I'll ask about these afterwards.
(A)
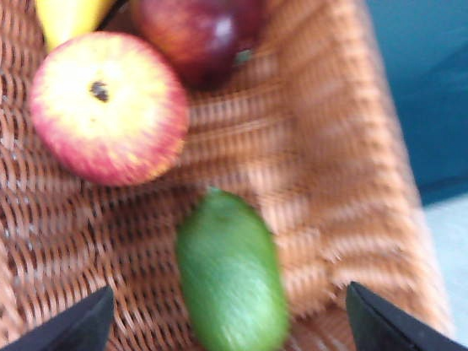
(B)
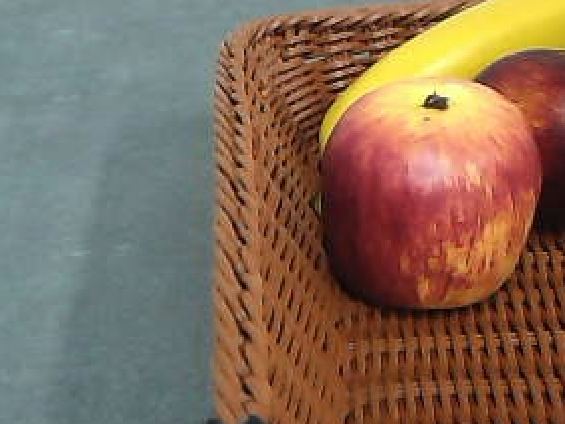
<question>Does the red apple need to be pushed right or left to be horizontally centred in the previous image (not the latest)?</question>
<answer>Right.</answer>
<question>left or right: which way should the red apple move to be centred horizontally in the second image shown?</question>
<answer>Left.</answer>
